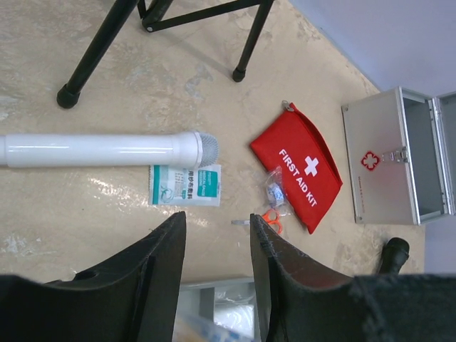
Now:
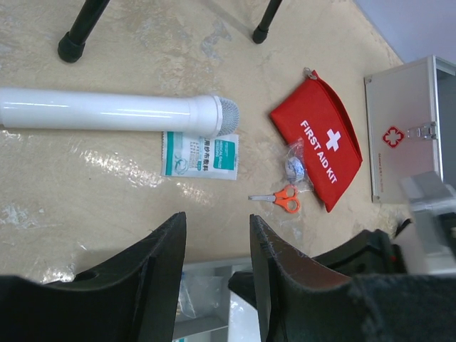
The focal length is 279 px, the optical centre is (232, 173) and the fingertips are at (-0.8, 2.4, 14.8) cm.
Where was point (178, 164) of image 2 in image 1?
[163, 193]
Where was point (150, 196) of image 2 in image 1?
[138, 223]
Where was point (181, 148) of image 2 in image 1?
[166, 179]
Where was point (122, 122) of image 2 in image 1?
[112, 158]
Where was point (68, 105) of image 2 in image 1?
[64, 145]
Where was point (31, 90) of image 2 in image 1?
[33, 134]
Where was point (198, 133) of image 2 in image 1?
[181, 166]
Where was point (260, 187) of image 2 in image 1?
[243, 212]
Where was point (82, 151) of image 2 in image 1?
[76, 185]
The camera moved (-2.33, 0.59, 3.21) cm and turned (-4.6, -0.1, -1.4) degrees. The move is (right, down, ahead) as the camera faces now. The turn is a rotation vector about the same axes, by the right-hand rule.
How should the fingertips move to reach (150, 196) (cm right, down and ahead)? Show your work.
Same point in image 1: (138, 223)
Lens distortion: small, but the point shifts too little to triangulate reliably
Estimated depth ≈ 29.4 cm
Right of the camera = (x - centre x) · depth / focal length = (150 - 232) · 29.4 / 279 = -8.6 cm
Down from the camera = (y - centre y) · depth / focal length = (196 - 173) · 29.4 / 279 = 2.4 cm
Offset = (right, down, depth) - fingertips = (-8.6, 2.4, 29.4) - (-0.8, 2.4, 14.8) = (-7.8, 0.0, 14.6) cm
Between the fingers? no
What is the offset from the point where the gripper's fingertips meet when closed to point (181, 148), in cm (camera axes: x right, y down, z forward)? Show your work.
Same point in image 1: (166, 179)
Lens distortion: small
With the camera's turn undone = (166, 179) rotated by (4.6, 0.1, 1.4) degrees = (167, 155)
Disparity in x = 167 - 181 = -14 px
Pixels from centre = 167 - 232 = -65 px
Depth = (focal length · move right - pixels from centre · move ahead) / disparity = (279 · (-2.33) - (-65) · 3.21) / (-14) = (-650.07 - (-208.65)) / (-14) = -441.42 / (-14) = 31.5 cm
Right of the camera = (x - centre x) · depth / focal length = (181 - 232) · 31.5 / 279 = -5.8 cm
Down from the camera = (y - centre y) · depth / focal length = (148 - 173) · 31.5 / 279 = -2.8 cm
Offset = (right, down, depth) - fingertips = (-5.8, -2.8, 31.5) - (-0.8, 2.4, 14.8) = (-5.0, -5.2, 16.7) cm
Between the fingers? no
